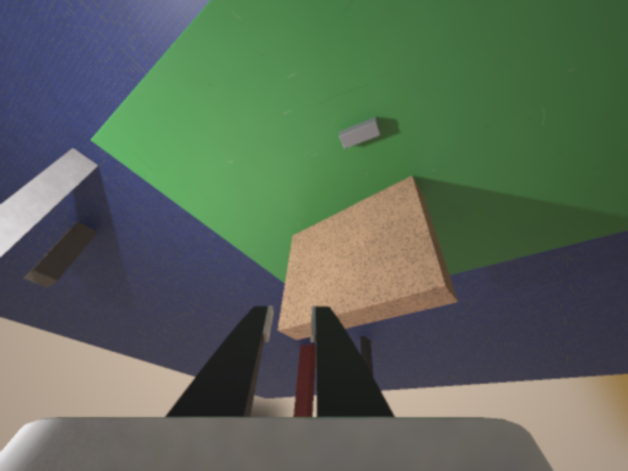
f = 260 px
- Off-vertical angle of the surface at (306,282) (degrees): 0
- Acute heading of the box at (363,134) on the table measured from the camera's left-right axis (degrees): 26
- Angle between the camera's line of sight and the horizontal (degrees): 41
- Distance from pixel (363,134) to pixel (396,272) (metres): 0.19
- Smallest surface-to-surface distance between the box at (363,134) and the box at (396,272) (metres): 0.09
